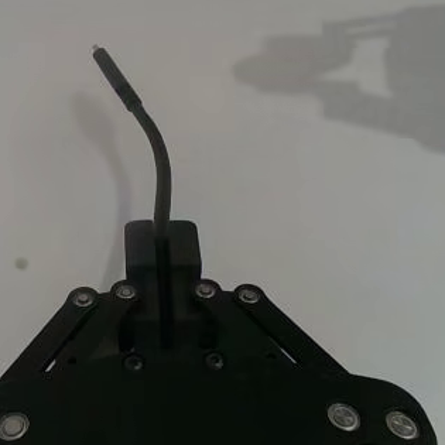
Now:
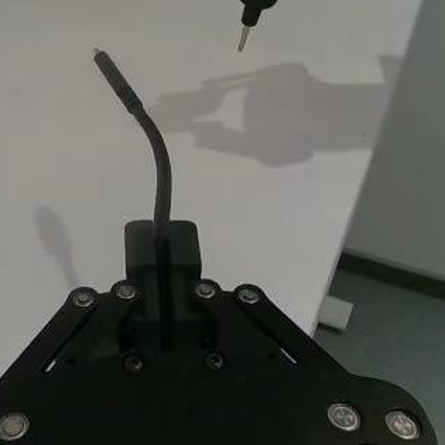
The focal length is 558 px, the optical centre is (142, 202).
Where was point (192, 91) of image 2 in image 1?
[309, 37]
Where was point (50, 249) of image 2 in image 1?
hidden
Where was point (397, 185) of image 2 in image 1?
out of view
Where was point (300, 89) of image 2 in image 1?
out of view
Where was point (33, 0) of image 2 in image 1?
out of view
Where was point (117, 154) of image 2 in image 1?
[211, 119]
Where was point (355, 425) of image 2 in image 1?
on the gripper
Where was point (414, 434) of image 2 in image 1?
on the gripper
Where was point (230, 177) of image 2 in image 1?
[379, 163]
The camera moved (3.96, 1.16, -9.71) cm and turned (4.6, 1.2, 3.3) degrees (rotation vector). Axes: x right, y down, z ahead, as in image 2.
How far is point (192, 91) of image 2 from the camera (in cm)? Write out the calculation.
Match in image 1: (309, 37)
Lens distortion: small
Corrected for the turn = (309, 37) rotated by (-4.6, -1.2, -3.3) degrees = (285, 77)
Disparity in x = 285 - 192 = 93 px
Pixels from centre = 285 - 142 = 143 px
Depth = (focal length · move right - pixels from centre · move ahead) / disparity = (558 · 3.96 - 143 · (-9.71)) / 93 = (2209.68 - (-1388.53)) / 93 = 3598.21 / 93 = 38.7 cm
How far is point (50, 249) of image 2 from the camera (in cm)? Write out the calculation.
Match in image 1: hidden, so can't triangulate
Depth ≈ 30.5 cm
